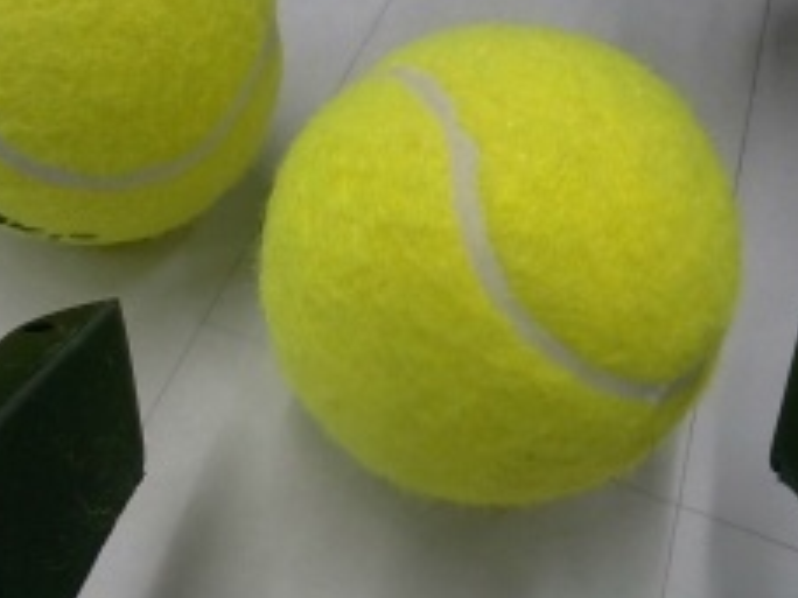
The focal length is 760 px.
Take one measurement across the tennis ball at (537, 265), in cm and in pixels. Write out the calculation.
True size ≈ 5.8 cm
Edge pixels: (264, 265), (736, 265)
Size in the image = 736 − 264 = 472 px
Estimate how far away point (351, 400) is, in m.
0.10
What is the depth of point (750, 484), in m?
0.14
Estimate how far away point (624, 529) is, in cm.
13.4
